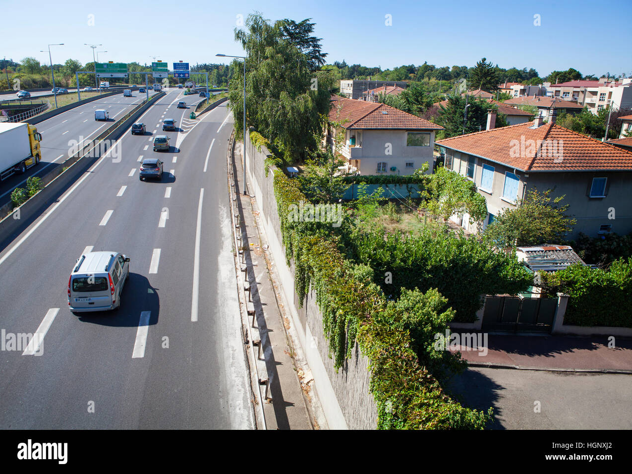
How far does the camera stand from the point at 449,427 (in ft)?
21.2

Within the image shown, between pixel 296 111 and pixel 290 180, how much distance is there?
15189 millimetres

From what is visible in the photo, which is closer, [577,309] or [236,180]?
[577,309]

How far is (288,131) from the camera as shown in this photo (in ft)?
108

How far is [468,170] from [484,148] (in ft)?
6.40

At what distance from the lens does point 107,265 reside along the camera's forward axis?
1374cm

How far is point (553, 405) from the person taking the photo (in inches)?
475

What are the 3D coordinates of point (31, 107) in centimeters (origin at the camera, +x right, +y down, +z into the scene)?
(-4192, -1905, 6184)

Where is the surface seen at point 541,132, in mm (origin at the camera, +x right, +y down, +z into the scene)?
(12978, -6048, 24276)

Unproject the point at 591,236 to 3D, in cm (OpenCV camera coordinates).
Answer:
(1531, -1, 2339)

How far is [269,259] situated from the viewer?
19.5 meters

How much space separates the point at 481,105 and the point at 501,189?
32.1 metres

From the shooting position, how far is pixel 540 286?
15.9 meters

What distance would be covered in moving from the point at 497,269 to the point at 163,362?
38.8 feet

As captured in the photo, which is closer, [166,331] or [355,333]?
[355,333]

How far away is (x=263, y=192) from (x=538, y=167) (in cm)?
1439

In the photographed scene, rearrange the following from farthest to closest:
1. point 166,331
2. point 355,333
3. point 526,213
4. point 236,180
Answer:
1. point 236,180
2. point 526,213
3. point 166,331
4. point 355,333

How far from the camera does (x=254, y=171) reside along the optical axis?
2864cm

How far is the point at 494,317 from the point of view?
16037mm

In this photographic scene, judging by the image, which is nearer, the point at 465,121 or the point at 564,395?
the point at 564,395

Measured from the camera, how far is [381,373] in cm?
731

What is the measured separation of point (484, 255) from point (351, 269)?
642cm
